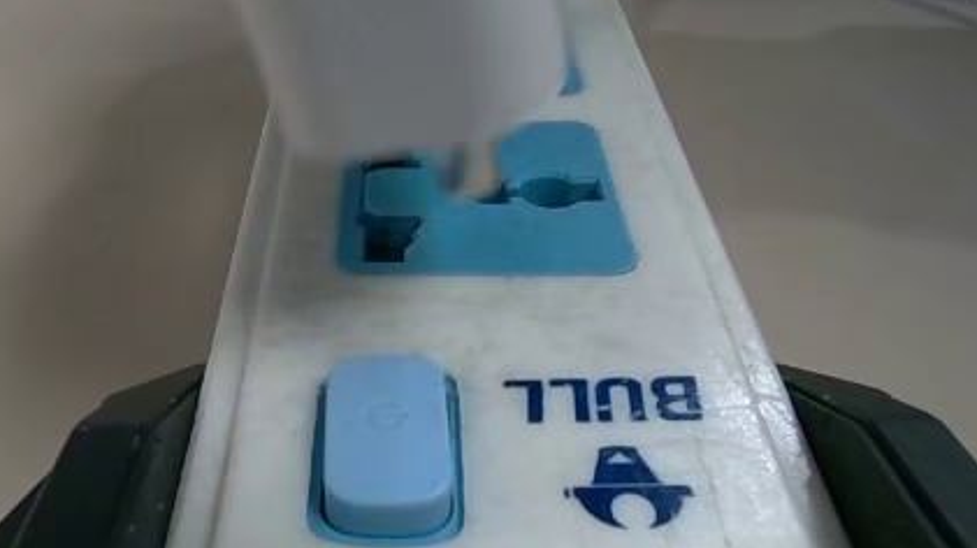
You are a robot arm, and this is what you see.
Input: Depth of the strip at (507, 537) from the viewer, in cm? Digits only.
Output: 7.5
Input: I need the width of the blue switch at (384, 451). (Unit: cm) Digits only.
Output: 1.2
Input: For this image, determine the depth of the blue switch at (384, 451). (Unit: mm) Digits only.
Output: 77
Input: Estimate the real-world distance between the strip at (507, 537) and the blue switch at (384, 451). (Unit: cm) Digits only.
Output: 1.2
